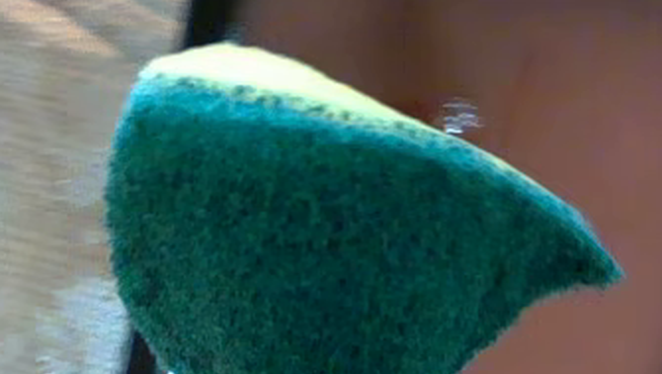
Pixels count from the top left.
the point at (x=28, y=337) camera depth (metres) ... 0.24
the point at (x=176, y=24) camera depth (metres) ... 0.23
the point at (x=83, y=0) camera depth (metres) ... 0.23
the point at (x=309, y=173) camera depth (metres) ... 0.07
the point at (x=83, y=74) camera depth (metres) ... 0.23
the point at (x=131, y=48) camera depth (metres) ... 0.23
